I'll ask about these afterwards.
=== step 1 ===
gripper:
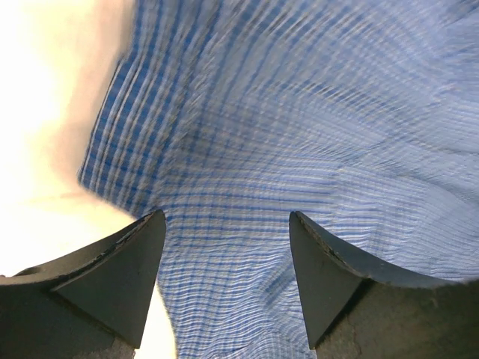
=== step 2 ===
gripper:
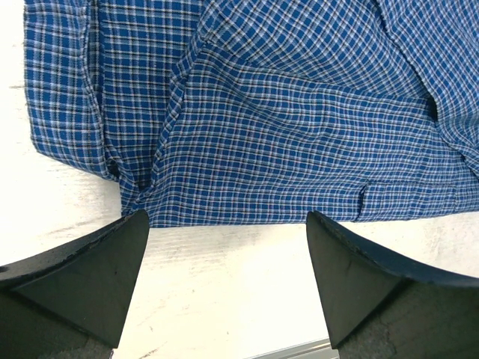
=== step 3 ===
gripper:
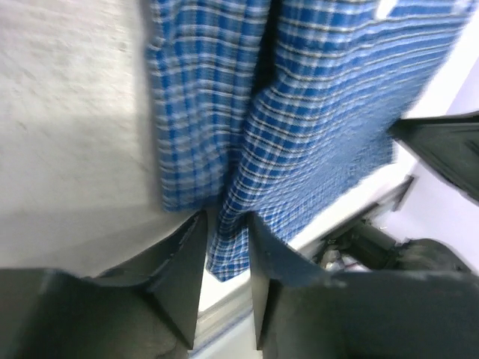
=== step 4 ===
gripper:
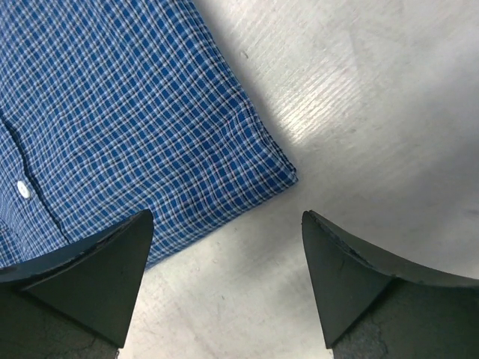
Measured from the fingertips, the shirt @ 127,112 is 8.4 cm away.
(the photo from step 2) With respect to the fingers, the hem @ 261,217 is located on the right.
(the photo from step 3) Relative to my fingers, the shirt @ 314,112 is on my right.
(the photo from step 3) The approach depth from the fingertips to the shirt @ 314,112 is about 1.5 cm.
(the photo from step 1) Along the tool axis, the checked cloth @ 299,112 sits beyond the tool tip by 8.2 cm.
